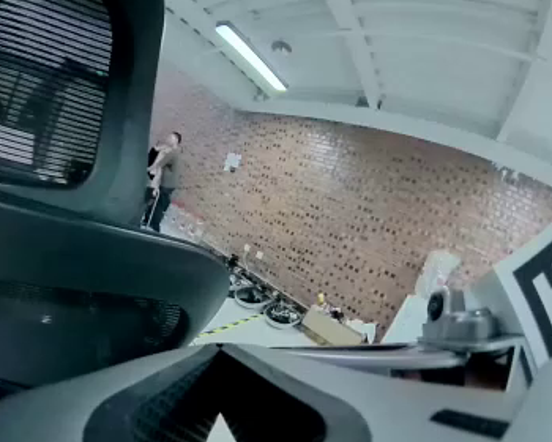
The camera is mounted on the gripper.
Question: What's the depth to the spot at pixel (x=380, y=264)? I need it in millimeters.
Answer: roughly 2354 mm

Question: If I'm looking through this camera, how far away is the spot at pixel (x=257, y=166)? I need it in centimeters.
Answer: roughly 307.9 cm

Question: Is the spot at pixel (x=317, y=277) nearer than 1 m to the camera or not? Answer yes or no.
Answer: no

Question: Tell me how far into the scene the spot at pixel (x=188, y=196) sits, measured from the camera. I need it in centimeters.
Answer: roughly 350.6 cm

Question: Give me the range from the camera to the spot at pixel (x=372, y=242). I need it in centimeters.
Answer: roughly 241.5 cm

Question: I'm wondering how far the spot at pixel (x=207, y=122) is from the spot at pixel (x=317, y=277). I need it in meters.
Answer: roughly 2.845 m

